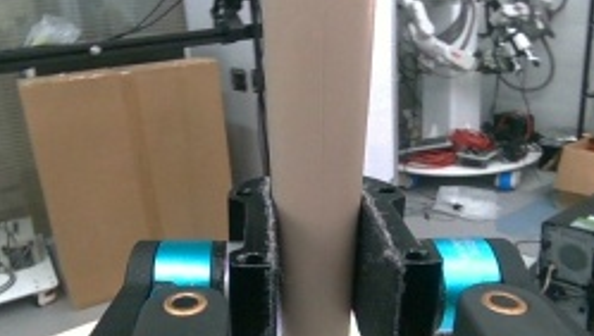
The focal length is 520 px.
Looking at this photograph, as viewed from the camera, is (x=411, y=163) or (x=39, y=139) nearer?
(x=39, y=139)

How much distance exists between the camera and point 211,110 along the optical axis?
208.4cm

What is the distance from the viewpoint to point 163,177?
6.633 feet

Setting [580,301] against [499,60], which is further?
[499,60]

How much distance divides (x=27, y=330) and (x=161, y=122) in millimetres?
917

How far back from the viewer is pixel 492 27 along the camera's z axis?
10.319 feet

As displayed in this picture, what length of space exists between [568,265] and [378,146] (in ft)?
4.153

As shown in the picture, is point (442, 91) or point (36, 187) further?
point (442, 91)

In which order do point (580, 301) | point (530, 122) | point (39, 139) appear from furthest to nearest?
point (530, 122) > point (39, 139) > point (580, 301)

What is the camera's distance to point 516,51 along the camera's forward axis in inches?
118.76

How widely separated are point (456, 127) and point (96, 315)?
231.9 centimetres

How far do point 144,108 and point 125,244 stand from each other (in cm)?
53.7

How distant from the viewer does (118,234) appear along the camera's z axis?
196.7 cm

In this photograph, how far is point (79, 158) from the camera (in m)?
1.857

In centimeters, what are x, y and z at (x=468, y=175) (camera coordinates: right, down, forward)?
(94.5, 4.5, 296.6)

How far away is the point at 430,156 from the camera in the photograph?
3.120 meters

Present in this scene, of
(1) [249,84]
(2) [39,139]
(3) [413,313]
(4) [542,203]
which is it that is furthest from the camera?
(4) [542,203]

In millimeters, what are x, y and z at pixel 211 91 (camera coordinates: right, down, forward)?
(-347, -302, 2072)

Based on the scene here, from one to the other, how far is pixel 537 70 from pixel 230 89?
2.028 m

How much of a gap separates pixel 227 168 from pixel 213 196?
134mm

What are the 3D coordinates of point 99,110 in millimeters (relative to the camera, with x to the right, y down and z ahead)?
(-726, -209, 1859)

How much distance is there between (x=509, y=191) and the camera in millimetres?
2969

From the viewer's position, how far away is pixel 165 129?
1.996 meters
